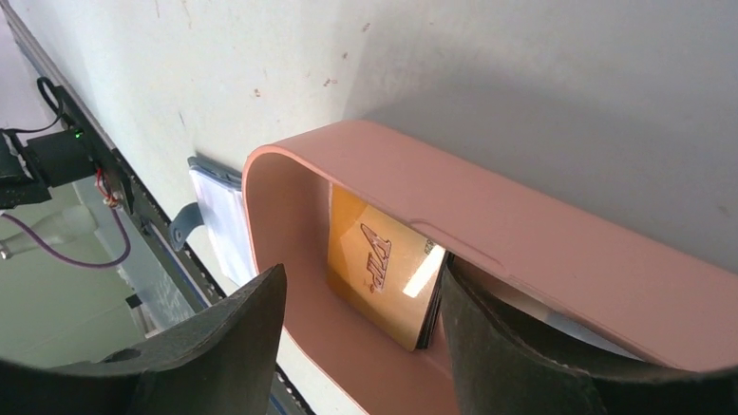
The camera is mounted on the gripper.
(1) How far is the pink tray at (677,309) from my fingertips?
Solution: It measures 9.3 cm.
